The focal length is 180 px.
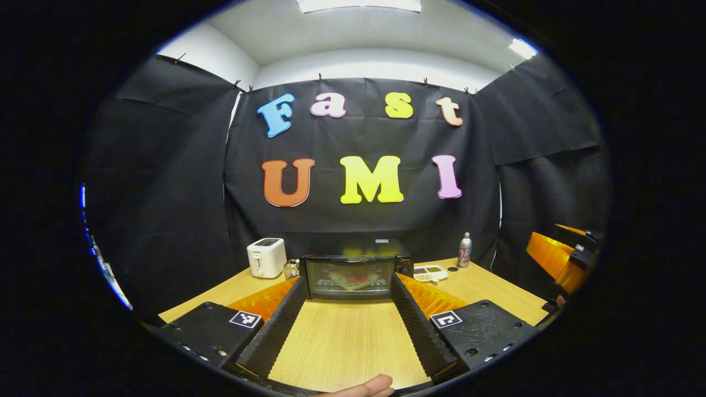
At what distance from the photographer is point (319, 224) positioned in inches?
35.08

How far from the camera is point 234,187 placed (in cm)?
86.6

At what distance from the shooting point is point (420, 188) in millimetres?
888

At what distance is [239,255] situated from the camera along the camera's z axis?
87.7cm

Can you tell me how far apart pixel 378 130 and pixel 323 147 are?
324mm

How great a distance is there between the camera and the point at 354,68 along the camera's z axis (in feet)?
3.254

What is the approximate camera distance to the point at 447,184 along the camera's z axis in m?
0.881

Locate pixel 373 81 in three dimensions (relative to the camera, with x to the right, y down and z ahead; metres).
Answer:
(0.153, -0.911, 0.915)

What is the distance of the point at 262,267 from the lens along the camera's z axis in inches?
23.20

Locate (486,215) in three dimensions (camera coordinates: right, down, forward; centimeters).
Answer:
(82.7, 9.8, 84.3)

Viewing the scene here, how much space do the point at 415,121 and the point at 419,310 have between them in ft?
3.594

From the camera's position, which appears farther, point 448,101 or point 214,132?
point 448,101

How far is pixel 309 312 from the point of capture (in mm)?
416

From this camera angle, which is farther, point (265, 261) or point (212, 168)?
point (212, 168)

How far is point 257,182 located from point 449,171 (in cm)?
109.3

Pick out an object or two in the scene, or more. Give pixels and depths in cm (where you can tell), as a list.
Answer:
- worktop [347, 342]
- electric oven [351, 277]: 47.6 cm

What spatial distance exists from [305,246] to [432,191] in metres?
0.755

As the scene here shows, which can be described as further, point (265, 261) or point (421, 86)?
point (421, 86)
